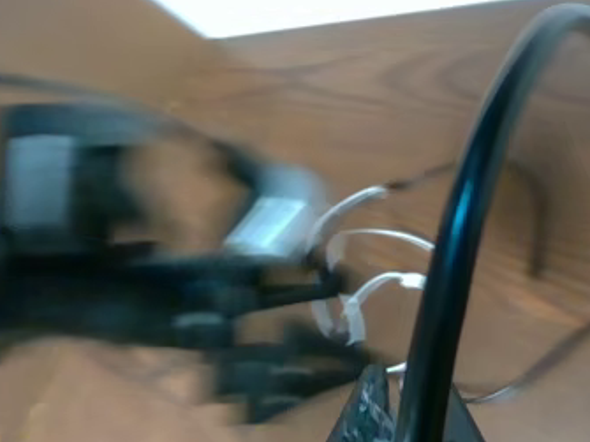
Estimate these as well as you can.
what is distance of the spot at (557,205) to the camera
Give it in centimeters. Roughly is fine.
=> Around 50 cm.
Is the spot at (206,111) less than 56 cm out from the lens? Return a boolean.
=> False
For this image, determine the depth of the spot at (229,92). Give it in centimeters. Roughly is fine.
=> Close to 100 cm.
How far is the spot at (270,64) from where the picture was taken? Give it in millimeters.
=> I'd estimate 949 mm.
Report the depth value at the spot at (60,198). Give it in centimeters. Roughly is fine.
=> Close to 28 cm.
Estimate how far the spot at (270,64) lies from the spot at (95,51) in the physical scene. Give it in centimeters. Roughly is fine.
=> approx 30 cm
